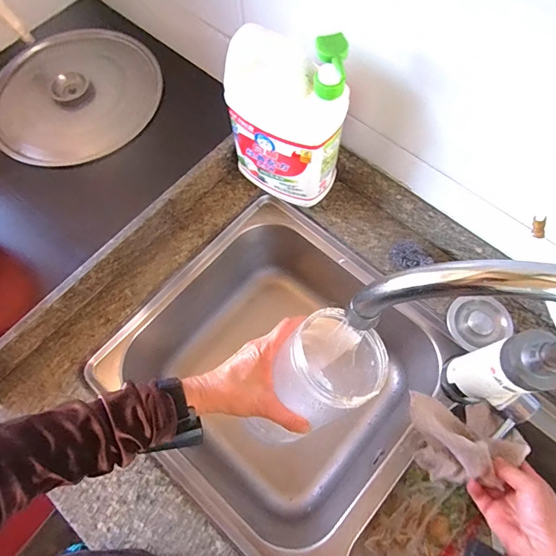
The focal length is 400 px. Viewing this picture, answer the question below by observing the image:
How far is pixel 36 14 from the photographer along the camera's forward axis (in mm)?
730

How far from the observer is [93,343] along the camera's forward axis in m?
0.558

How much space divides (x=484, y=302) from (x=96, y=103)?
69.1 cm

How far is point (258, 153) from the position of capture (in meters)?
0.533

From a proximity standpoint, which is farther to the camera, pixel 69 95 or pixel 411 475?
pixel 69 95

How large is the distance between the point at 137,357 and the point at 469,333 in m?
0.487

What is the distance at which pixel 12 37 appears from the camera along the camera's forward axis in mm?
709

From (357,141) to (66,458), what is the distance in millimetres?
503

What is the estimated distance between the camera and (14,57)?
71.1cm

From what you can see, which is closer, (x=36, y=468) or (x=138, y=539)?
(x=36, y=468)

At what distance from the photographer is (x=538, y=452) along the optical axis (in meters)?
0.682

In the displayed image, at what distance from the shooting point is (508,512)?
1.390ft

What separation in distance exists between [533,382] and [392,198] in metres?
0.305

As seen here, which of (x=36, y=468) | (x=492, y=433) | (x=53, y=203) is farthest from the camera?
(x=53, y=203)

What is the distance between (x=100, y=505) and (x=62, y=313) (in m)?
0.248

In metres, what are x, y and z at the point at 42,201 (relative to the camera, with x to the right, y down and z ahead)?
(-0.369, -0.119, 0.630)

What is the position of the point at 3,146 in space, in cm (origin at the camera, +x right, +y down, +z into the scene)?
(-45.1, -21.6, 66.1)

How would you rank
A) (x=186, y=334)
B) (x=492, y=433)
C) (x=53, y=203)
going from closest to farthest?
(x=492, y=433), (x=53, y=203), (x=186, y=334)

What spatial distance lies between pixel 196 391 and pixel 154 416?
0.046m

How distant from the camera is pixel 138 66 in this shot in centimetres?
71.4

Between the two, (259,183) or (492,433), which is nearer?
(492,433)

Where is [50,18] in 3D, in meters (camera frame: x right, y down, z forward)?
(-0.426, -0.485, 0.751)

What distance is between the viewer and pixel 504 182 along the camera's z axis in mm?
444
